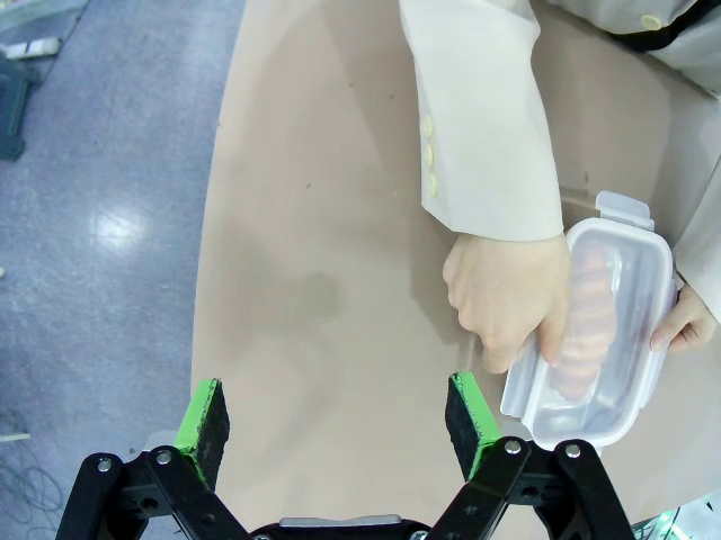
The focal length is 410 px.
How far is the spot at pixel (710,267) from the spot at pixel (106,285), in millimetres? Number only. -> 1342
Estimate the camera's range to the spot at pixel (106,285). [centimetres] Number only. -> 107.1
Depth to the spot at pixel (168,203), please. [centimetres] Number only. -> 106.3
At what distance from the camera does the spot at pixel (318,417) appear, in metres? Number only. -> 0.327
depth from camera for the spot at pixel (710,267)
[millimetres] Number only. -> 260
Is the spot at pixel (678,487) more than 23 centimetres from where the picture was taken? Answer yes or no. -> yes
